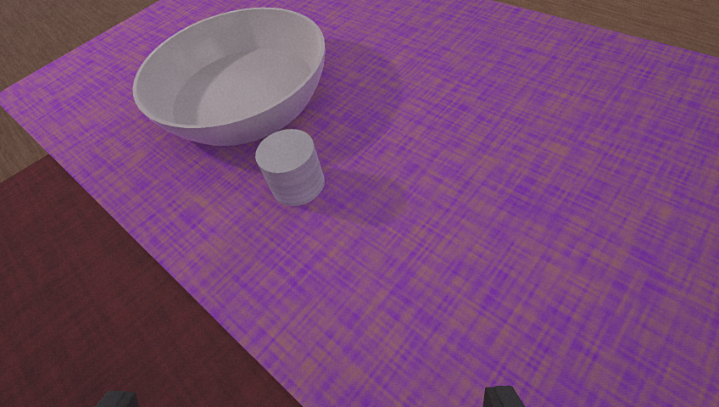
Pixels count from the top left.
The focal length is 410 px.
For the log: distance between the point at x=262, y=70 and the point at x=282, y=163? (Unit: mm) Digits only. 138
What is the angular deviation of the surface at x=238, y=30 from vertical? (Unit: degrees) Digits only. 25
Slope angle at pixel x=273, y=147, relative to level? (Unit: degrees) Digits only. 0
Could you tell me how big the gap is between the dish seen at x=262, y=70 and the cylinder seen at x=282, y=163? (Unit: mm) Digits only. 21
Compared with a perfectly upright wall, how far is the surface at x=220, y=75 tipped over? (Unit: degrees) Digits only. 90
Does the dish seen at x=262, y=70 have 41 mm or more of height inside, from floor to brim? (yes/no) No.
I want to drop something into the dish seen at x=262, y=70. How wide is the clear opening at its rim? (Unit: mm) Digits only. 136
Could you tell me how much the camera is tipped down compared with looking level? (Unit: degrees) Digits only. 53
